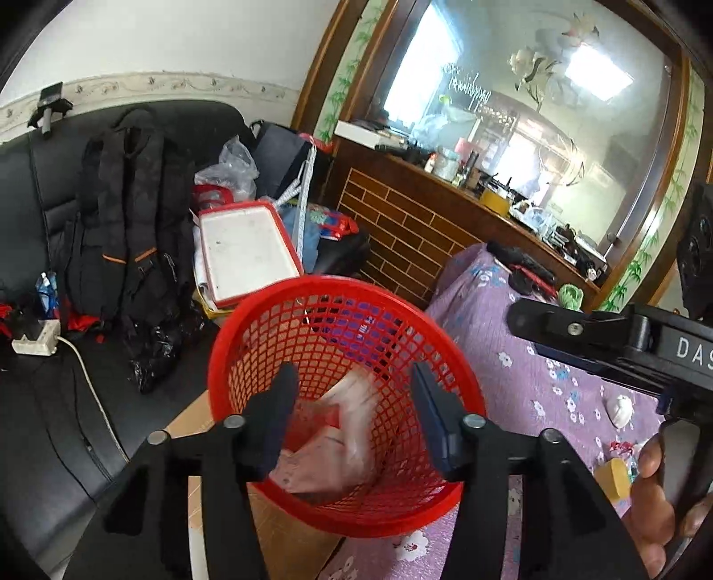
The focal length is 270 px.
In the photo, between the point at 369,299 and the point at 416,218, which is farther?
the point at 416,218

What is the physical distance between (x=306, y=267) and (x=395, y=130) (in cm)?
72.9

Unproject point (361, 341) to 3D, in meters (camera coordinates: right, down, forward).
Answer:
(0.006, 0.044, 0.273)

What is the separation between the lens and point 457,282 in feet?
1.866

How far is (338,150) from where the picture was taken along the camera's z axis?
102.6cm

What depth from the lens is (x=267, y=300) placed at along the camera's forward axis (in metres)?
0.195

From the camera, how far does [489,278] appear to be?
50.6 cm

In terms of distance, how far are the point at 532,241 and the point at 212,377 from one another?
939mm

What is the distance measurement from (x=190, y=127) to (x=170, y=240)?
1.601 feet

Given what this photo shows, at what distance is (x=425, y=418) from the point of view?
0.089 m

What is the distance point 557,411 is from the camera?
267 mm

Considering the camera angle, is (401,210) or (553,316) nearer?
(553,316)

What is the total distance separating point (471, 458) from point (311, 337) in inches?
8.16

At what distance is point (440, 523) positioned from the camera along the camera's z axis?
0.136m

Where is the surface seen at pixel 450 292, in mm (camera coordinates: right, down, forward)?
(205, -10, 565)

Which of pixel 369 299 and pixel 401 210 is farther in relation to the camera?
pixel 401 210

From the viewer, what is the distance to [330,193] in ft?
3.683
